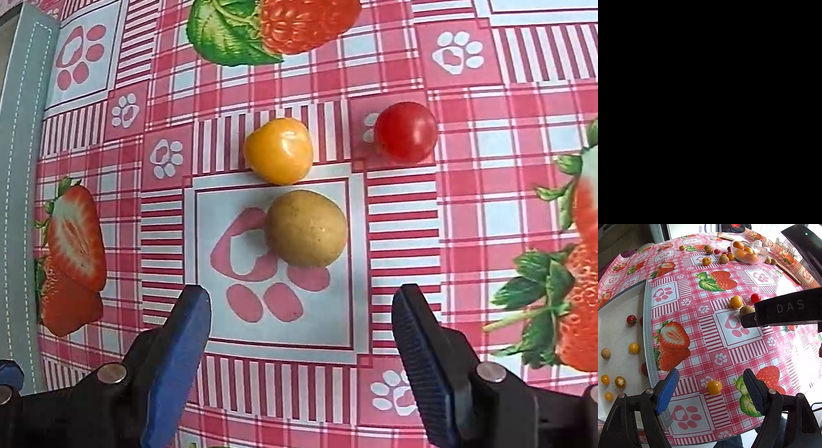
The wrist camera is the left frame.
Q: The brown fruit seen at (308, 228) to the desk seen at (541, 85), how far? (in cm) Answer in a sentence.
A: From the brown fruit seen at (308, 228) to the desk seen at (541, 85) it is 9.9 cm.
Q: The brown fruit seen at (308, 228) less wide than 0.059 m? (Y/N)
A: Y.
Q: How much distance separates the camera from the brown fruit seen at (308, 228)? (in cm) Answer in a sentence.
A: The brown fruit seen at (308, 228) appears at a camera distance of 13.2 cm.
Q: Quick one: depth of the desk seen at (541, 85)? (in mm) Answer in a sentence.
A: The z-distance from the camera to the desk seen at (541, 85) is 125 mm.
